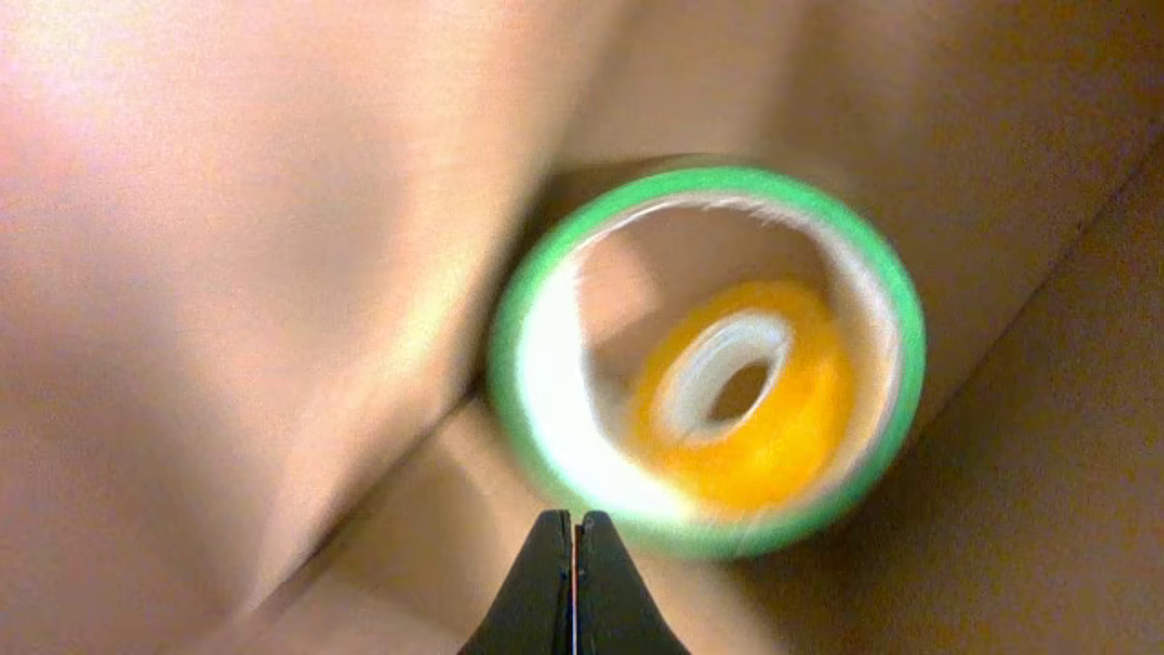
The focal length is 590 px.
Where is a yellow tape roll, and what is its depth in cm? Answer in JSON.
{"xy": [746, 463], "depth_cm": 14.1}
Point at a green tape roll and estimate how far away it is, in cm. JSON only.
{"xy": [575, 463], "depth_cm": 14.7}
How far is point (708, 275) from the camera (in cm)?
17.1
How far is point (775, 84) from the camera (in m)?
0.151
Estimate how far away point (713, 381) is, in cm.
16.3
